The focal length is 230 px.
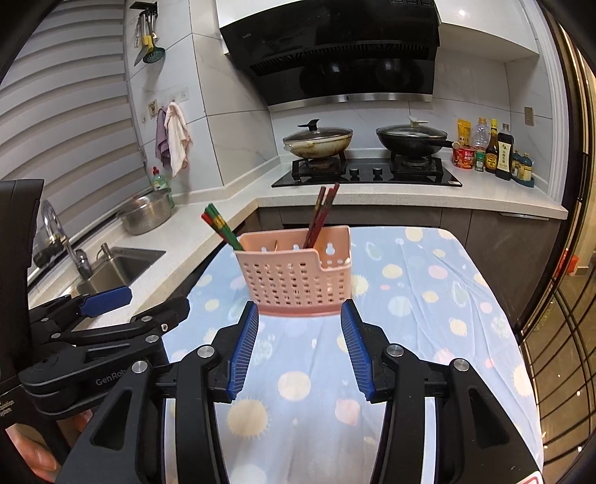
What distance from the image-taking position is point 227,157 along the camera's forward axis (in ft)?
2.901

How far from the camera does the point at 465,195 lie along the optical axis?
0.614 meters

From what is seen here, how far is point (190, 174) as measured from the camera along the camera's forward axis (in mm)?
892

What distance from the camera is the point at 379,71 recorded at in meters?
0.793

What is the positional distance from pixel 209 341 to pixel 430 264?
0.496m

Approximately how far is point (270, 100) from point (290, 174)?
47.4 centimetres

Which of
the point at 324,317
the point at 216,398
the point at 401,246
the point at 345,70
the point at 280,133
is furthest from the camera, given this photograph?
the point at 280,133

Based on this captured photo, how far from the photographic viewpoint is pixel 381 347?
8.1cm

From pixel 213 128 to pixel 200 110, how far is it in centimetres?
9.4

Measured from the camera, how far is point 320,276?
1.184 feet

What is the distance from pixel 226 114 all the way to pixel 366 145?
751 millimetres

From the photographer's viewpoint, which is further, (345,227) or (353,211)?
(353,211)

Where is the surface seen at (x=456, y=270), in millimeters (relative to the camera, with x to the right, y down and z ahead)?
(355, 45, 436)

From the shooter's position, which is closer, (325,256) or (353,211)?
(325,256)

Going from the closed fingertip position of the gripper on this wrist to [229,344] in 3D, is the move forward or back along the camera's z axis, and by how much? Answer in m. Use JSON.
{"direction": "back", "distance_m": 0.045}

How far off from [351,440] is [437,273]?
1.248 ft

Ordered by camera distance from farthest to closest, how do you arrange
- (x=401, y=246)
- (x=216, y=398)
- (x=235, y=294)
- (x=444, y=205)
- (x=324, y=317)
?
(x=444, y=205) > (x=401, y=246) > (x=235, y=294) > (x=324, y=317) > (x=216, y=398)

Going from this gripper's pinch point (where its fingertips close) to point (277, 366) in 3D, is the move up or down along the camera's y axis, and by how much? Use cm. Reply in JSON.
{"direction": "down", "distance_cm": 14.7}

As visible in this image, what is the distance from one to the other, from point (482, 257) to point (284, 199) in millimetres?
808

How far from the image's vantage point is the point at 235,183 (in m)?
0.935

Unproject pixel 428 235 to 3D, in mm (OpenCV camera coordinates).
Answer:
(346, -39, 553)

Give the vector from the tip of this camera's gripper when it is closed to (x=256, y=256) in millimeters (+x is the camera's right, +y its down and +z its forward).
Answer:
(-67, -27, 222)

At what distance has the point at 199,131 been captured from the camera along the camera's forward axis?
767 millimetres

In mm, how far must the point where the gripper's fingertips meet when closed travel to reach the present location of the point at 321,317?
293

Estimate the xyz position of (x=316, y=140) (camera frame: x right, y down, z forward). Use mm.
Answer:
(66, -441, 855)

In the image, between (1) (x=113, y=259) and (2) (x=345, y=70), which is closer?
(1) (x=113, y=259)

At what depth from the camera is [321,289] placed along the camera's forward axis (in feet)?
1.242
